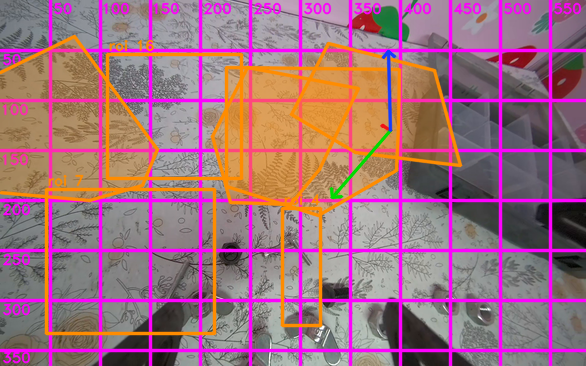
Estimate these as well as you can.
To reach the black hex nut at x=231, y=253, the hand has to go left.
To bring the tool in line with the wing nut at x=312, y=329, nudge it right.
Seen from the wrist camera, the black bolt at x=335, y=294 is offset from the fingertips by 51 mm to the right.
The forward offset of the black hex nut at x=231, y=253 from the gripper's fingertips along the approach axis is 101 mm.
